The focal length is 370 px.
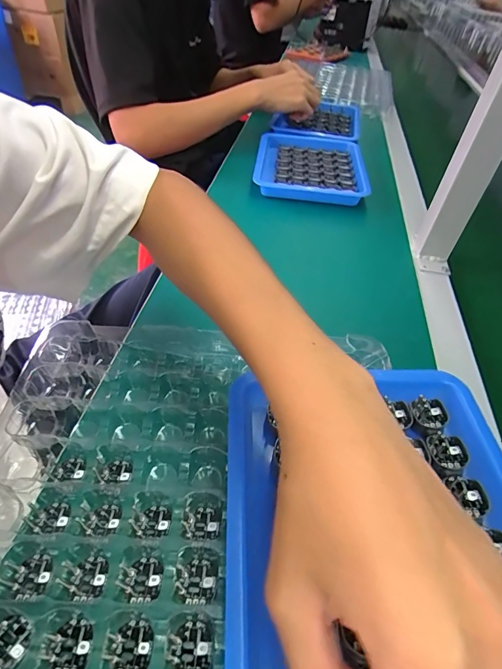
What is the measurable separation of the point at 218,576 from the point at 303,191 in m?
0.496

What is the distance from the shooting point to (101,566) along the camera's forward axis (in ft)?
0.739

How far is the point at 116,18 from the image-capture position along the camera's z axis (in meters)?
0.578

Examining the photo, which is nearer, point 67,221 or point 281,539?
point 281,539

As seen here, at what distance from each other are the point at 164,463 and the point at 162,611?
8.8 centimetres

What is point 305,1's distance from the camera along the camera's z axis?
1.531m

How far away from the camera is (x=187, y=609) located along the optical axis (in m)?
0.215

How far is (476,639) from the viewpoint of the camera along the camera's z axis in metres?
0.103

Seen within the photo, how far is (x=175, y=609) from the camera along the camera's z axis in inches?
8.45

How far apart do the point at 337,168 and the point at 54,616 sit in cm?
66.3

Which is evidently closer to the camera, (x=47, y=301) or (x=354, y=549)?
(x=354, y=549)

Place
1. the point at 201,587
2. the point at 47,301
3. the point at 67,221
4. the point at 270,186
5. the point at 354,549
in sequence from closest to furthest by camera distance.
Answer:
the point at 354,549, the point at 201,587, the point at 67,221, the point at 270,186, the point at 47,301

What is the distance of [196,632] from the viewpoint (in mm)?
209

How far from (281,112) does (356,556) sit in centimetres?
76.3

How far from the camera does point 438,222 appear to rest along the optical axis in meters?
0.516

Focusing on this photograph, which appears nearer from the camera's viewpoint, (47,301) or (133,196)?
(133,196)

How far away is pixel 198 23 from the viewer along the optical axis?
816 millimetres

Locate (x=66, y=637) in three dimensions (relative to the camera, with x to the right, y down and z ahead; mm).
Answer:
(-100, 164, 203)

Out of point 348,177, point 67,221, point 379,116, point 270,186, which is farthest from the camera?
point 379,116

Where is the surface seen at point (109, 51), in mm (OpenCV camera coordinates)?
(-221, -444, 587)

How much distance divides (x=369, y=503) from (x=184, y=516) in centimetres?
16.4

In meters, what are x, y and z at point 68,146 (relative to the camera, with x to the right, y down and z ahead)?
(-0.113, -0.116, 0.231)

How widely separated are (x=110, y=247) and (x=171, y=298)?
135 millimetres
